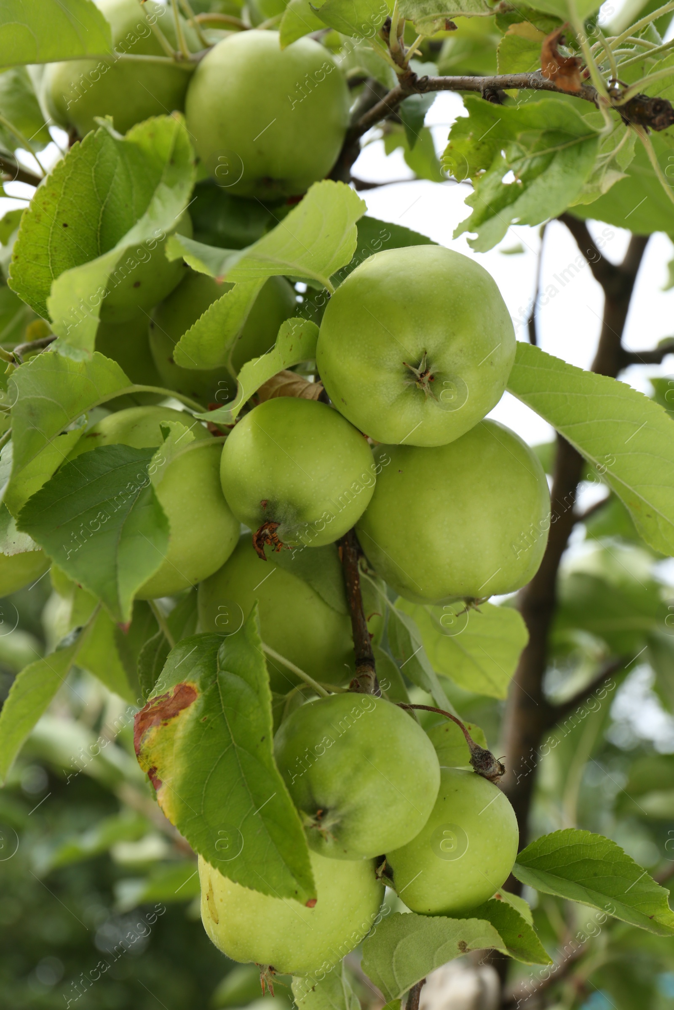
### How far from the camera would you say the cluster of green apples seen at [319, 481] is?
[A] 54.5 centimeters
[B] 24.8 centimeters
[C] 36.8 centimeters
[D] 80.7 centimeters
C

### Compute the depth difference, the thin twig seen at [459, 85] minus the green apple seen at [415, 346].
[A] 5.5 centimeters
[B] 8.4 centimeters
A

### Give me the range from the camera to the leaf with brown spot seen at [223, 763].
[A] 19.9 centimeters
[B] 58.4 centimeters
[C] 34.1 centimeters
C

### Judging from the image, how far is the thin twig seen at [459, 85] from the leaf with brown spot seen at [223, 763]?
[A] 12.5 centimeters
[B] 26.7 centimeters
B

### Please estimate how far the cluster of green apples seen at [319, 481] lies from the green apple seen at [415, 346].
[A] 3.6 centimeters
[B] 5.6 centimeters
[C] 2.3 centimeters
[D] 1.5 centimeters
B

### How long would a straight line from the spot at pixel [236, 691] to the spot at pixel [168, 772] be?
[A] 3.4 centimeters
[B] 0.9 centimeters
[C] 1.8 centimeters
A

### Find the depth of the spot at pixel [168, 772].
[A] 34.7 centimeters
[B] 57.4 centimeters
A

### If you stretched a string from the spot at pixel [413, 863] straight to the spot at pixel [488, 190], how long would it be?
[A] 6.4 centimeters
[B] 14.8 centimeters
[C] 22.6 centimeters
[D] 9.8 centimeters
C

